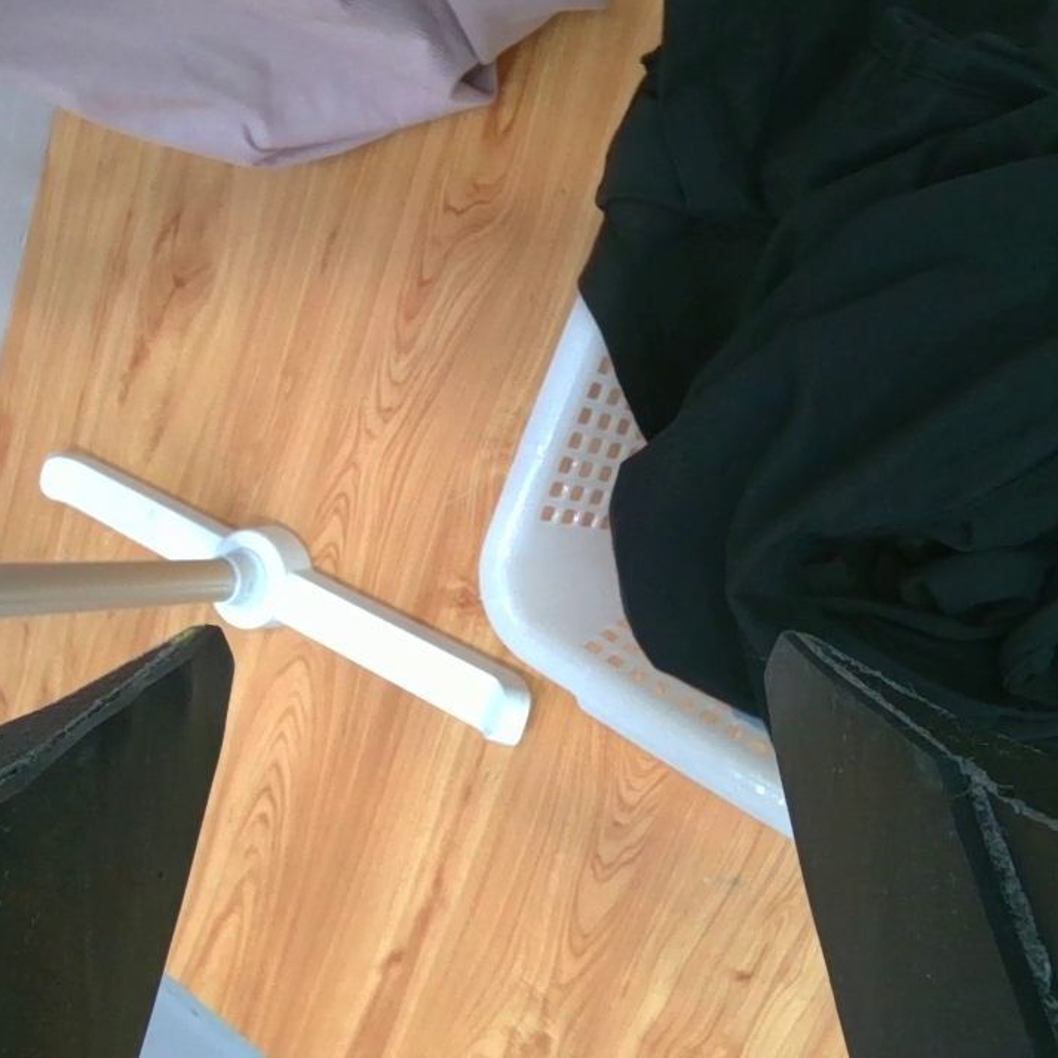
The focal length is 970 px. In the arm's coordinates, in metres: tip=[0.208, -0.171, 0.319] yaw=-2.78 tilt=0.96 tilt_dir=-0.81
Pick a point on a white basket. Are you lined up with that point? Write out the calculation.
White basket: at (552, 592)
Where the gripper would land, going straight down: (770, 590)
Gap right in the image ≈ -0.097 m
Gap up in the image ≈ -0.008 m
Image right, in the arm's axes = (cos(yaw), sin(yaw)) = (cos(-2.78), sin(-2.78)) = (-0.935, -0.354)
Image up, in the arm's axes = (-sin(yaw), cos(yaw)) = (0.354, -0.935)
Move = gap right × image right + gap up × image up = -0.097 × (-0.935, -0.354) + (-0.008) × (0.354, -0.935) = (0.088, 0.042) m
Target = tip + move = (0.208, -0.171) + (0.088, 0.042) = (0.296, -0.129) m
Distance to move = √(0.088² + 0.042²) = 0.098 m
Lined up (within 0.02 m)? 0.098 ≥ 0.02, so no
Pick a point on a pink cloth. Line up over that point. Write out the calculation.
Pink cloth: at (255, 76)
Where the gripper would land, going straight down: (770, 590)
Gap right in the image ≈ -0.237 m
Gap up in the image ≈ 0.220 m
Image right, in the arm's axes = (cos(yaw), sin(yaw)) = (cos(-2.78), sin(-2.78)) = (-0.935, -0.354)
Image up, in the arm's axes = (-sin(yaw), cos(yaw)) = (0.354, -0.935)
Move = gap right × image right + gap up × image up = -0.237 × (-0.935, -0.354) + 0.220 × (0.354, -0.935) = (0.299, -0.122) m
Target = tip + move = (0.208, -0.171) + (0.299, -0.122) = (0.507, -0.293) m
Distance to move = √(0.299² + (-0.122)²) = 0.323 m
Lined up already (within 0.02 m)? 0.323 ≥ 0.02, so no
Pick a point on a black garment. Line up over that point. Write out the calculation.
Black garment: at (974, 291)
Where the gripper would land, going straight down: (770, 590)
Gap right in the image ≈ 0.057 m
Gap up in the image ≈ 0.084 m
Image right, in the arm's axes = (cos(yaw), sin(yaw)) = (cos(-2.78), sin(-2.78)) = (-0.935, -0.354)
Image up, in the arm's axes = (-sin(yaw), cos(yaw)) = (0.354, -0.935)
Move = gap right × image right + gap up × image up = 0.057 × (-0.935, -0.354) + 0.084 × (0.354, -0.935) = (-0.024, -0.099) m
Target = tip + move = (0.208, -0.171) + (-0.024, -0.099) = (0.184, -0.270) m
Distance to move = √((-0.024)² + (-0.099)²) = 0.102 m
Lined up already (within 0.02 m)? 0.102 ≥ 0.02, so no
